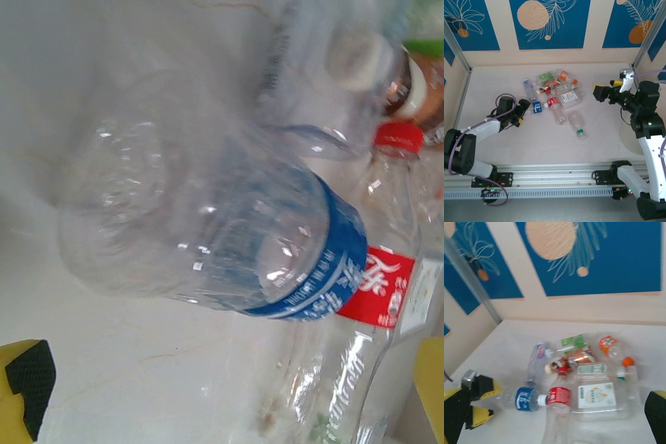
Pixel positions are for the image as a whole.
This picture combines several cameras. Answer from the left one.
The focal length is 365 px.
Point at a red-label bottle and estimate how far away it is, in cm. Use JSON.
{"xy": [384, 286], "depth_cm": 21.3}
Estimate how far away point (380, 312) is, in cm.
21.4
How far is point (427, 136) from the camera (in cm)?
25.4
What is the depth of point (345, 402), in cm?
22.7
